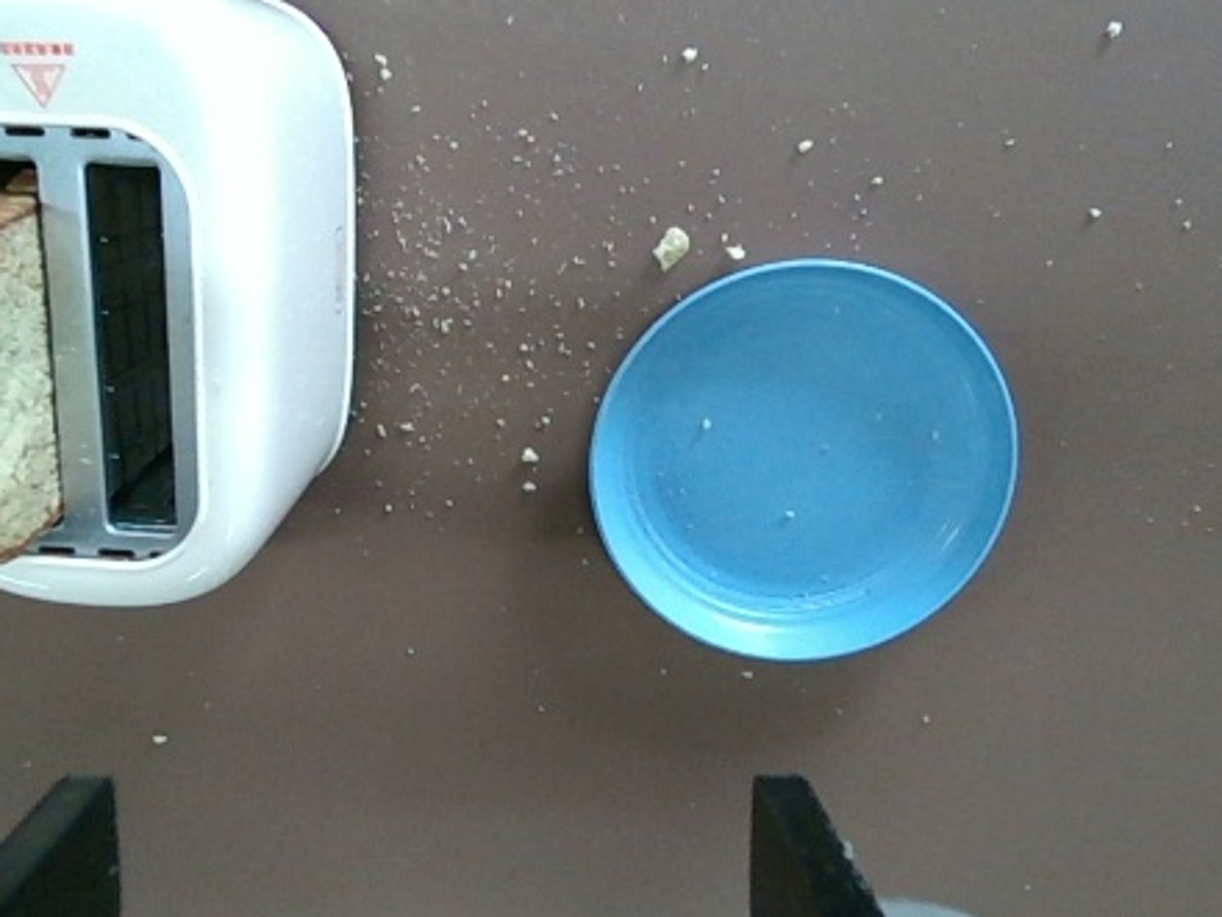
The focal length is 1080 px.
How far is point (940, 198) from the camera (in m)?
0.489
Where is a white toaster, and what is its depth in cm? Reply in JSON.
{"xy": [173, 104], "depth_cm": 33.6}
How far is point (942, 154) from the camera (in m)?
0.484
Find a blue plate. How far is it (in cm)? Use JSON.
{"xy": [804, 451], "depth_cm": 51.8}
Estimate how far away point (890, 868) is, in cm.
58.5
